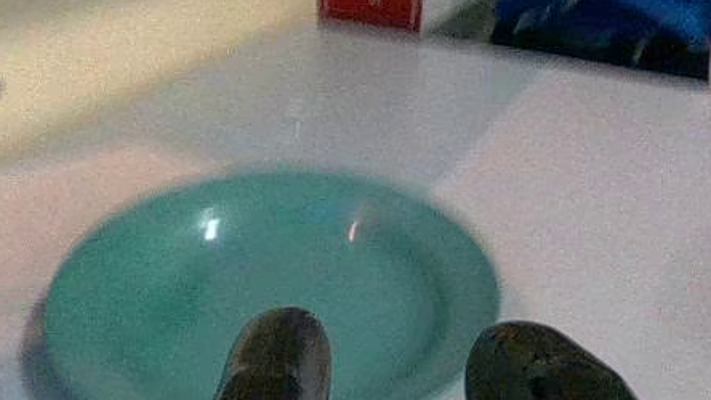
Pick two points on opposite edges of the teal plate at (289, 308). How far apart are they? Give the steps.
True size ≈ 20.5 cm
Edge pixels: (47, 304), (497, 313)
Size in pixels = √((497 − 47)² + (313 − 304)²) = 450 px
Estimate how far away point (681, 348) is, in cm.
32.4
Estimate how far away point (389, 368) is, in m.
0.288
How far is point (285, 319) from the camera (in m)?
0.096
